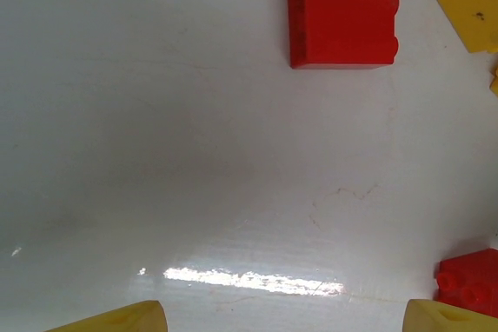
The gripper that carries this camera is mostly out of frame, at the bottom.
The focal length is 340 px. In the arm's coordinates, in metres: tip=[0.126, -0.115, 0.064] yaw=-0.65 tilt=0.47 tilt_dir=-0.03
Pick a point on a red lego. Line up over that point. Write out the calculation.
Red lego: at (341, 21)
Spot straight below the gripper: (234, 253)
Gap right in the picture ≈ 0.038 m
Gap up in the picture ≈ 0.089 m
Picture right, in the arm's axes = (cos(yaw), sin(yaw)) = (cos(-0.65), sin(-0.65)) = (0.796, -0.605)
Picture up, in the arm's axes = (-sin(yaw), cos(yaw)) = (0.605, 0.796)
Move = gap right * picture right + gap up * picture up = 0.038 * (0.796, -0.605) + 0.089 * (0.605, 0.796) = (0.084, 0.048) m
Target = tip + move = (0.126, -0.115) + (0.084, 0.048) = (0.210, -0.067) m
Distance to move = sqrt(0.084^2 + 0.048^2) = 0.097 m
Lined up to begin with (within 0.02 m)? 0.097 >= 0.02, so no
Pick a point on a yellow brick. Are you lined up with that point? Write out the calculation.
Yellow brick: at (493, 16)
Spot straight below the gripper: (234, 253)
Gap right in the picture ≈ 0.109 m
Gap up in the picture ≈ 0.096 m
Picture right, in the arm's axes = (cos(yaw), sin(yaw)) = (cos(-0.65), sin(-0.65)) = (0.796, -0.605)
Picture up, in the arm's axes = (-sin(yaw), cos(yaw)) = (0.605, 0.796)
Move = gap right * picture right + gap up * picture up = 0.109 * (0.796, -0.605) + 0.096 * (0.605, 0.796) = (0.145, 0.010) m
Target = tip + move = (0.126, -0.115) + (0.145, 0.010) = (0.271, -0.105) m
Distance to move = sqrt(0.145^2 + 0.010^2) = 0.145 m
Lined up (within 0.02 m)? 0.145 >= 0.02, so no
